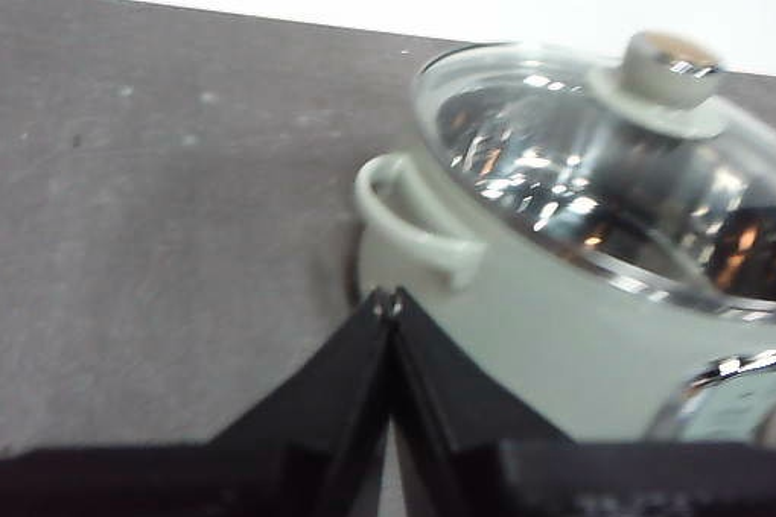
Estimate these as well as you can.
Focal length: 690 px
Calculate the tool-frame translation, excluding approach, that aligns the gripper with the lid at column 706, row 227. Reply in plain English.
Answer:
The gripper should go 19.6 centimeters right and 11.1 centimeters down.
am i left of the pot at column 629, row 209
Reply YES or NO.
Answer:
YES
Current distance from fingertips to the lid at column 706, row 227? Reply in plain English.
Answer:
35.5 centimeters away.
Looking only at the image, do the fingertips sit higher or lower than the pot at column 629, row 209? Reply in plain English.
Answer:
In the image, the fingertips appear lower than the pot at column 629, row 209.
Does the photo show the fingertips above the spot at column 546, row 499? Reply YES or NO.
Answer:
YES.
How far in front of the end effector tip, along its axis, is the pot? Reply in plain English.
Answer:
Still 29.9 centimeters.
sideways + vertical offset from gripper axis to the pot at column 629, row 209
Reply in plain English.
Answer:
To center the pot at column 629, row 209 on the tool axis, the gripper moves 15.6 centimeters right and 10.9 centimeters down.
